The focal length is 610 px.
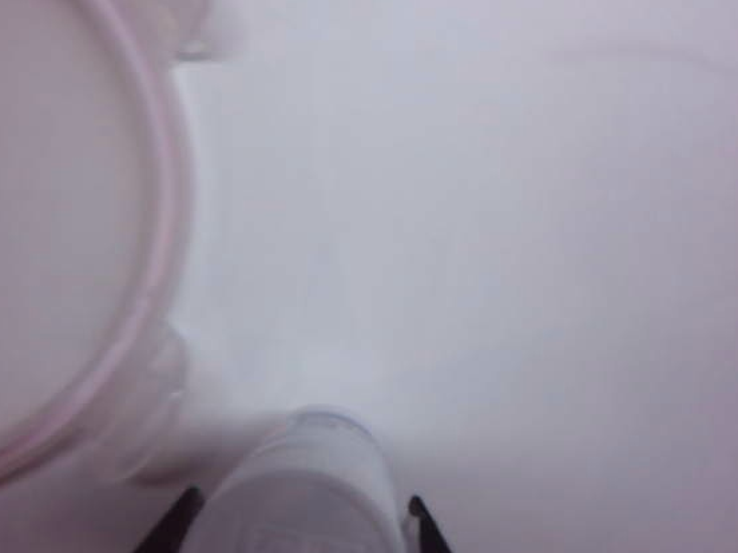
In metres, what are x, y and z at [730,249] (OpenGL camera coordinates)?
(0.096, 0.007, -0.164)

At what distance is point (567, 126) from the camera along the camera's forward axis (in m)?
0.158

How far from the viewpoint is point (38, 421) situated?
0.513 ft

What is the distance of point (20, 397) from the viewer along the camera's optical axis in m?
0.157

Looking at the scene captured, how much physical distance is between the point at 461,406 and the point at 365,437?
28mm

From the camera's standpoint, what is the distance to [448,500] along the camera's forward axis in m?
0.168

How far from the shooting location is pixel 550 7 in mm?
154

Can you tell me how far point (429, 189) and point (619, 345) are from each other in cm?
6.6

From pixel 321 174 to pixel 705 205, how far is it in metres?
0.101

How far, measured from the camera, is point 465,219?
15.9cm

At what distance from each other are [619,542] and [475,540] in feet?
0.132

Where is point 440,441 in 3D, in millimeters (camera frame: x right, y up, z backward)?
(19, -45, -166)

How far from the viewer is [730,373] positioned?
0.168 metres

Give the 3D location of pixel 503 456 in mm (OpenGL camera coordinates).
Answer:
(36, -49, -167)

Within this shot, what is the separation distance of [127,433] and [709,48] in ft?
0.595

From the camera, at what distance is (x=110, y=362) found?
6.16 inches

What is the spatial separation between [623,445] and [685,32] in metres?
0.110

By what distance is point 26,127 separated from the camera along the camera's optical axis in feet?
0.492
